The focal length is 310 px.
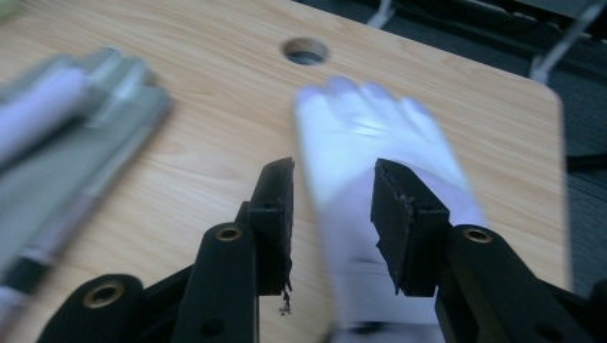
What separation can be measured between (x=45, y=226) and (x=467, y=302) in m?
0.204

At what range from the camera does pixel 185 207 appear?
20.6 cm

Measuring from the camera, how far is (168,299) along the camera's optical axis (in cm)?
6.2

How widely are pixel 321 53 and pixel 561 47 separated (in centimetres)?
143.7

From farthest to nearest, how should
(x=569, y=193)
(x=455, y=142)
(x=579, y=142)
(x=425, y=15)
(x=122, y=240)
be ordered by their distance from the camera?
(x=425, y=15), (x=579, y=142), (x=569, y=193), (x=455, y=142), (x=122, y=240)

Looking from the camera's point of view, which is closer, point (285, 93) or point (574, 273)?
point (285, 93)

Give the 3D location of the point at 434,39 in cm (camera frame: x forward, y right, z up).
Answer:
(148.7, 63.2, 63.5)

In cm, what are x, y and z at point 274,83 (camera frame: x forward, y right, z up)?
(28.6, -2.6, 8.0)

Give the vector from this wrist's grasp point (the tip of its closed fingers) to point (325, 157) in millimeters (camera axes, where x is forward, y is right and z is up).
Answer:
(82, 5, 15)

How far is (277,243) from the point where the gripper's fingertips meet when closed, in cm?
4.4

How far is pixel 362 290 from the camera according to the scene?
0.404 feet

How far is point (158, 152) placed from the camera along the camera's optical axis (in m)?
0.230

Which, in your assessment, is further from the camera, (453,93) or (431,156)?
(453,93)

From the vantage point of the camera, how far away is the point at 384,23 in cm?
149.9

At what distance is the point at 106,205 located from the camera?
0.663 feet

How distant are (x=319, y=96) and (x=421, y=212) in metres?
0.177

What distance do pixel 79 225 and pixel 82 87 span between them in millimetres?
85

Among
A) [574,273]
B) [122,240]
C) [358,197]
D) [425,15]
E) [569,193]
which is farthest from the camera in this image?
[425,15]

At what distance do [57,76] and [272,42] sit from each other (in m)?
0.195

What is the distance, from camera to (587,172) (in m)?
1.071

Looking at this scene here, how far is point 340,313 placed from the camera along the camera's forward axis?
0.388 feet

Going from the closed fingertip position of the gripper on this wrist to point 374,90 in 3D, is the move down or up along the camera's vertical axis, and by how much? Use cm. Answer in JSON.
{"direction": "up", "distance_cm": 6.8}

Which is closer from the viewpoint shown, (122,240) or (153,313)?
(153,313)

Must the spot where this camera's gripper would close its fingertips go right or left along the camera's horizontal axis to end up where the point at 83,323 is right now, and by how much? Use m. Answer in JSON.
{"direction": "left", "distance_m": 0.042}

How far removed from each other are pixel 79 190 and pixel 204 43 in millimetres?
194

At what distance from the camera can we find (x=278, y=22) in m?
0.347

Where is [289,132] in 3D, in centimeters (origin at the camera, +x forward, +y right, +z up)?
(25.2, -1.1, 3.2)
